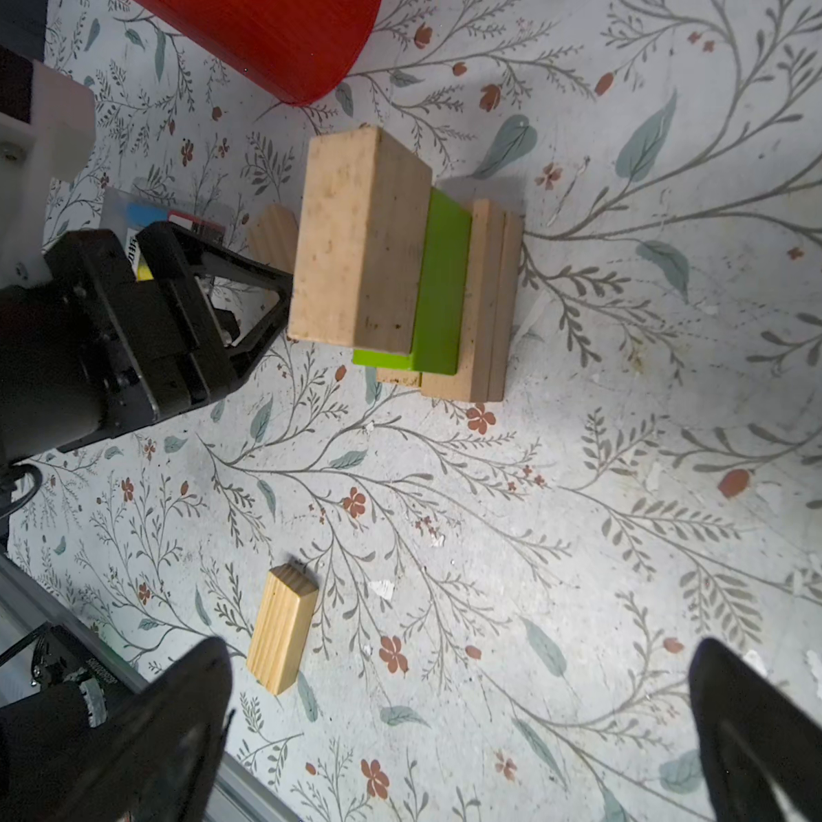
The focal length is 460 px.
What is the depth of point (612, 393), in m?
0.183
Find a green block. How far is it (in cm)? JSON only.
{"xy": [437, 333], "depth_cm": 17.3}
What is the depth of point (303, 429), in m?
0.271
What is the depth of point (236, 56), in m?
0.238
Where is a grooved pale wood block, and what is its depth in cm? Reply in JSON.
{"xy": [468, 384], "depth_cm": 18.3}
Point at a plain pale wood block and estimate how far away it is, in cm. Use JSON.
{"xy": [289, 596], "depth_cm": 25.4}
